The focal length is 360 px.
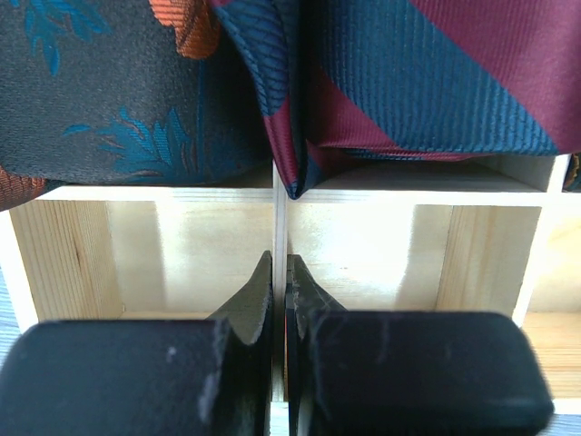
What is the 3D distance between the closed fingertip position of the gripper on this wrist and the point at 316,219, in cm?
2.4

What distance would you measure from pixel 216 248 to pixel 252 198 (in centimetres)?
7.6

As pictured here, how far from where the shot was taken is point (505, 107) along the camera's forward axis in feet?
0.20

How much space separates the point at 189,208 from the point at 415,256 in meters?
0.11

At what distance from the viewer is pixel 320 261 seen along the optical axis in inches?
6.42

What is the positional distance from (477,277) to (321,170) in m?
0.09

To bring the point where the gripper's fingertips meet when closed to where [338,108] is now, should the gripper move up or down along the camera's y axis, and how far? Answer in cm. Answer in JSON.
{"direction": "up", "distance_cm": 3.9}

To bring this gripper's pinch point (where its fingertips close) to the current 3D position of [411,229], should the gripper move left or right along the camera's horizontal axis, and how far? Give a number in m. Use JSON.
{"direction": "right", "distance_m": 0.058}

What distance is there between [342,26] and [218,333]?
5.4cm

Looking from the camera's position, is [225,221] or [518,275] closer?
[518,275]

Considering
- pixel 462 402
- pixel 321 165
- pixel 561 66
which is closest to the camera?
pixel 462 402

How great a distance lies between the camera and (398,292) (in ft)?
0.57

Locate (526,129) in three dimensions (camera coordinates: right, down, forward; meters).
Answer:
(0.043, -0.016, 0.064)

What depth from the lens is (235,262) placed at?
167 millimetres

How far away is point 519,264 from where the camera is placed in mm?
110

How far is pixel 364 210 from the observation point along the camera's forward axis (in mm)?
158

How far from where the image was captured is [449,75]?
6.1 centimetres

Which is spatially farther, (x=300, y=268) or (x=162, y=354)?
(x=300, y=268)

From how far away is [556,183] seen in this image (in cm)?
9.3

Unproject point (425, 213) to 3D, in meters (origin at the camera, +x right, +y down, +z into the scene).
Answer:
(0.060, -0.003, 0.160)

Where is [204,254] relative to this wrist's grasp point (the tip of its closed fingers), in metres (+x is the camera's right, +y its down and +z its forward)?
(-0.037, -0.002, 0.016)

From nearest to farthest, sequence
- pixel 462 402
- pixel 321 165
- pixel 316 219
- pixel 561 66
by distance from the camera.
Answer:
pixel 462 402
pixel 561 66
pixel 321 165
pixel 316 219

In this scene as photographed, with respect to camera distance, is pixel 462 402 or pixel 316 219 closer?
pixel 462 402

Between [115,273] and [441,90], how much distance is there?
160 millimetres

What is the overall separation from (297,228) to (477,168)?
0.242ft

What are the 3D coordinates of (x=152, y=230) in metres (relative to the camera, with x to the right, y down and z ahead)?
(-0.063, 0.005, 0.161)

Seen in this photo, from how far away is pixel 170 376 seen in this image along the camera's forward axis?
3.1cm
